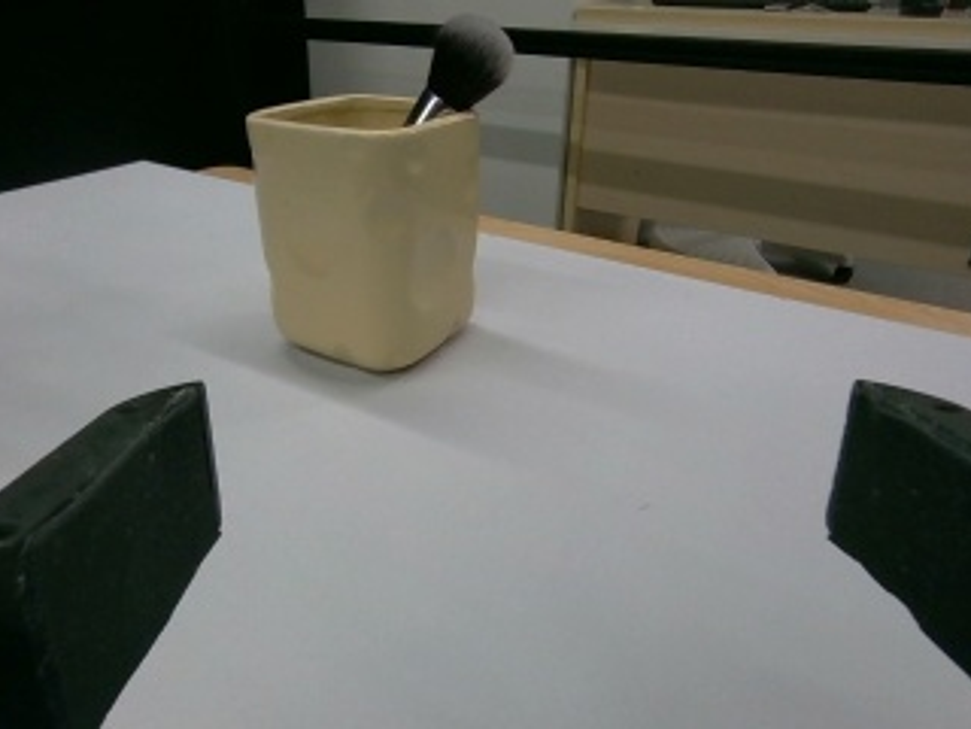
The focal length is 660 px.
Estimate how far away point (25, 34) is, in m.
0.947
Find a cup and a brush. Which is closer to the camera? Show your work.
Cup: pixel (365, 189), depth ≈ 26.0 cm
Brush: pixel (468, 68), depth ≈ 28.7 cm
Depths: 26.0 < 28.7
Answer: cup
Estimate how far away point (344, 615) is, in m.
0.194
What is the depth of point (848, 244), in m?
1.305
